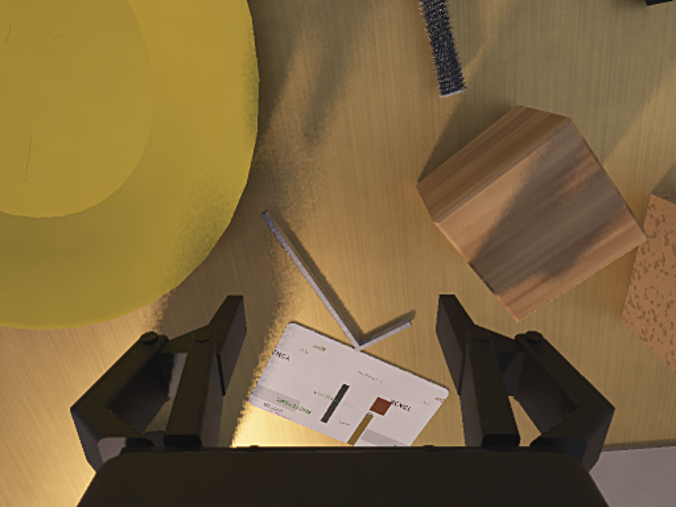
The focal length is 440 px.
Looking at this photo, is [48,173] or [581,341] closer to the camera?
[48,173]

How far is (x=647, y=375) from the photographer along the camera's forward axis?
208 mm

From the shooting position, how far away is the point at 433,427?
22.5 centimetres

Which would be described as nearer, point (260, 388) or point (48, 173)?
point (48, 173)

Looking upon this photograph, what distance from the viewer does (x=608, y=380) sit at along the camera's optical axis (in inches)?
8.27

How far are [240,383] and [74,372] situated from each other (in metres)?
0.08

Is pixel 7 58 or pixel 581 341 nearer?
pixel 7 58

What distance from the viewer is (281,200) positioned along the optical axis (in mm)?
182

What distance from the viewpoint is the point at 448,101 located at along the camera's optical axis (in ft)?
0.54

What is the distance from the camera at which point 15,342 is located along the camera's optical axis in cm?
21.5

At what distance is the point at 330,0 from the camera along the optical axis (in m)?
0.15

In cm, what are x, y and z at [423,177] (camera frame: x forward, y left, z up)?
(17.6, -3.4, 3.0)

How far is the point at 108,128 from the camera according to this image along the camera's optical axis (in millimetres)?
169

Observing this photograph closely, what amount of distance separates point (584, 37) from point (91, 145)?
0.608 ft

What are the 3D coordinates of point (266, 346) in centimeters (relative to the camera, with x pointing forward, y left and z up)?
(21.0, 3.4, -4.4)

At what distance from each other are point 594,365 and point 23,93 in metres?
0.27

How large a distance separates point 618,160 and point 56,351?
0.26 m
